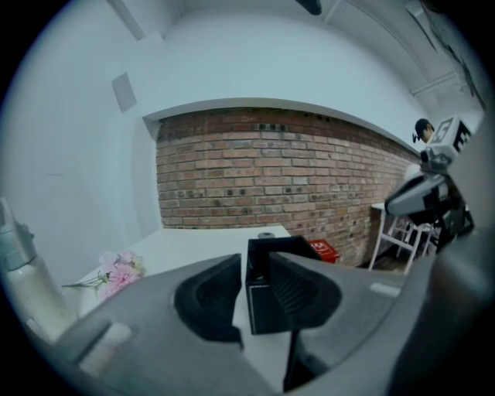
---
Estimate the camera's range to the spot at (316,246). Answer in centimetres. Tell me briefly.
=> 66.1 centimeters or so.
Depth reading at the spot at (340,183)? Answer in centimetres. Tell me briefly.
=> 72.6 centimeters.
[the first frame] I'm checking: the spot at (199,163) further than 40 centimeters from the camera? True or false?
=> true
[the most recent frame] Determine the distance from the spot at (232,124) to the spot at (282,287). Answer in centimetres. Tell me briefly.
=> Just about 77.6 centimeters.
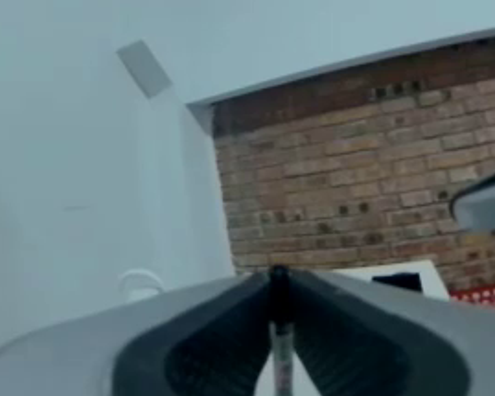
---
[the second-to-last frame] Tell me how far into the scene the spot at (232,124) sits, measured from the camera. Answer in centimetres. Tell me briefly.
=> Depth: 64.4 centimeters.
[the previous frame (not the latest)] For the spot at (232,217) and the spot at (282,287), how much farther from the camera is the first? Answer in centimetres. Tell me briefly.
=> Approximately 62.5 centimeters.
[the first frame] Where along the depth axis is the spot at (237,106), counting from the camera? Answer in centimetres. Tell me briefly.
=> It's roughly 57.6 centimeters from the lens.
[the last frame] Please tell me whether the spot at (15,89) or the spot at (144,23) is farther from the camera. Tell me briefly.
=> I think the spot at (144,23).
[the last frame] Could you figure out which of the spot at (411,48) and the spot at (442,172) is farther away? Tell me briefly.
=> the spot at (442,172)
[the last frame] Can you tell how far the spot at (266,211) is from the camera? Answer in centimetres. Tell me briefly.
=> Roughly 111.2 centimeters from the viewpoint.
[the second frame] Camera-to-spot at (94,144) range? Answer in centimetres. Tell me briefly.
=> Around 79.8 centimeters.
